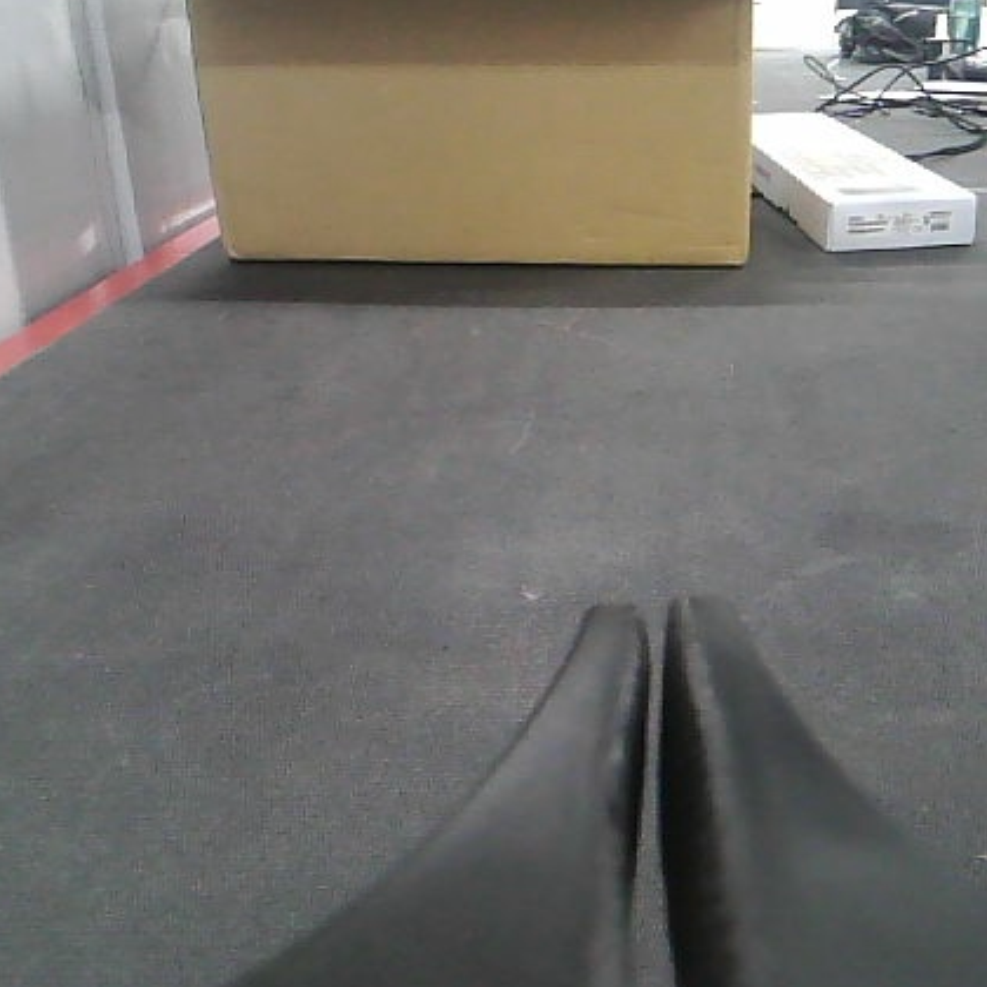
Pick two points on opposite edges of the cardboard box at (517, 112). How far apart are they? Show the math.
Physical size ≈ 43.5 cm
Edge pixels: (203, 112), (748, 112)
Size in the image = 748 - 203 = 545 px
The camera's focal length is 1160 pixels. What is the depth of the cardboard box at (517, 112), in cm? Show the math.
Depth = focal length · physical size / size in the image = 1160 · 43.5 / 545 = 92.6 cm
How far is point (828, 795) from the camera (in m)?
0.081
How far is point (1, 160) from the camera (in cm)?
87.0
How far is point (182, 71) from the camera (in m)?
1.159
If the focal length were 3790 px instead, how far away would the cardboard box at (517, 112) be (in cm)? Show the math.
Depth = focal length · physical size / size in the image = 3790 · 43.5 / 545 = 302.5 cm
